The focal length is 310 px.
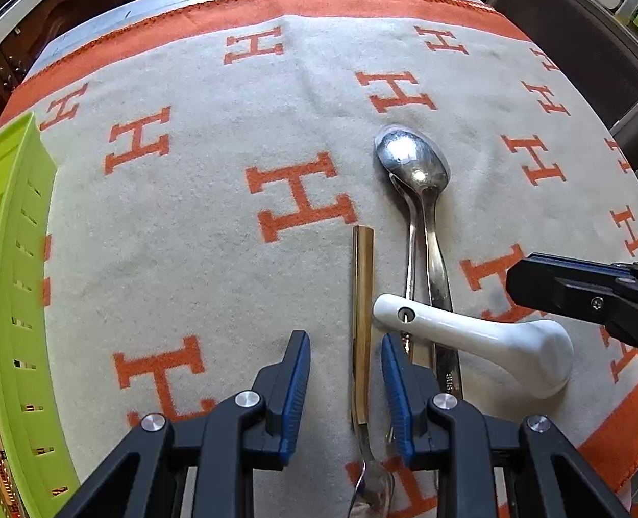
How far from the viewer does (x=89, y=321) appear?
124 millimetres

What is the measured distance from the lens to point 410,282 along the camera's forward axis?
0.14 metres

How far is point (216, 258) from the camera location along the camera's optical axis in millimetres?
140

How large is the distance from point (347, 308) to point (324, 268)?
0.02 metres

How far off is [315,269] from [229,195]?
58 mm

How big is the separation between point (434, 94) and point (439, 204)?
0.325 feet

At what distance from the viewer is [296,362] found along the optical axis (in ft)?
0.33

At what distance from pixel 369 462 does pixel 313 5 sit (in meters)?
0.36

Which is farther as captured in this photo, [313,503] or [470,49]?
[470,49]

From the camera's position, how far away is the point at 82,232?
140mm

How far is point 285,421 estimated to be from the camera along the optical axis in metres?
0.07

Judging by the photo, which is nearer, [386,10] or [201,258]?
[201,258]

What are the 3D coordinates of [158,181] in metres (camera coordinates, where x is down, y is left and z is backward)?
(-0.043, 0.089, -0.153)

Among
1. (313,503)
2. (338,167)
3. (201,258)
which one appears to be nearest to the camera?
(313,503)

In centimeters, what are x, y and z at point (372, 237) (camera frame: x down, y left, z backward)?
(-1.0, -2.5, -14.3)

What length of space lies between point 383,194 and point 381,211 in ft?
0.04

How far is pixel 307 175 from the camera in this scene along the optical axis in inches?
6.25

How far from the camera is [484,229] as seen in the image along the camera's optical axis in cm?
15.5

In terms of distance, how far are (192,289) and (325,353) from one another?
0.07 meters

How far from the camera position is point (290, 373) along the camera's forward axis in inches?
3.68

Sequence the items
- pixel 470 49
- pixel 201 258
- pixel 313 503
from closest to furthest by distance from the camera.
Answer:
1. pixel 313 503
2. pixel 201 258
3. pixel 470 49

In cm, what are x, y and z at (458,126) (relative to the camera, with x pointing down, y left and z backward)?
(-9.0, -9.2, -18.3)

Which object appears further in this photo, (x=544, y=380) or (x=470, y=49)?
(x=470, y=49)
